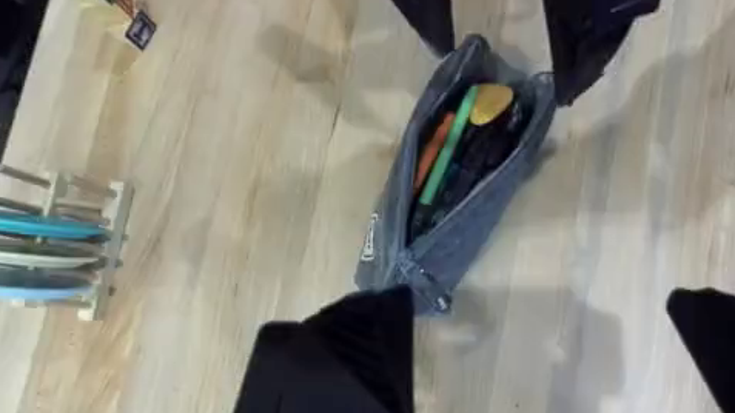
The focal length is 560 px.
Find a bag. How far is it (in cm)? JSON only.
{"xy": [427, 262], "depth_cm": 40.4}
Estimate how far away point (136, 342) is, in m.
0.501
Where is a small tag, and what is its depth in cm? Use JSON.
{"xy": [369, 238], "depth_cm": 45.3}
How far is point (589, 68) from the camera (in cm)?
24.8
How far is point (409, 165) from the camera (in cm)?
39.9
